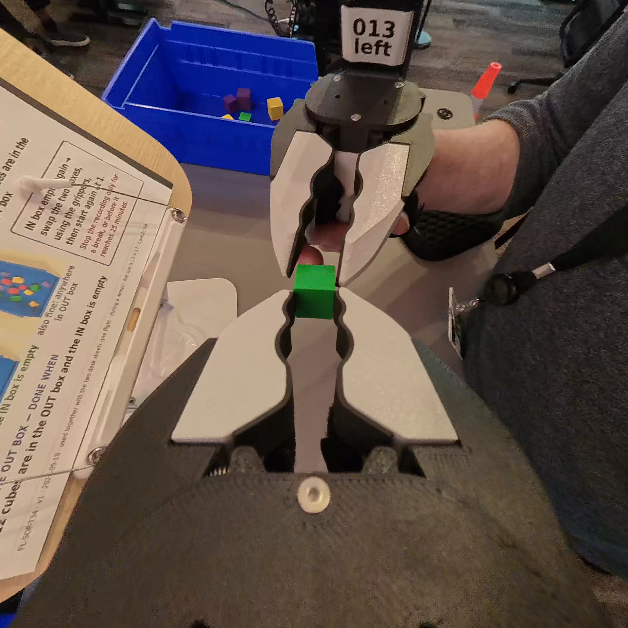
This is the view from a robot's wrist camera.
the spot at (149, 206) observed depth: 22.9 cm
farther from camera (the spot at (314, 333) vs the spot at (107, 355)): the spot at (314, 333)
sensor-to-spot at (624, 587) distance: 103.5 cm
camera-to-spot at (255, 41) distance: 45.5 cm
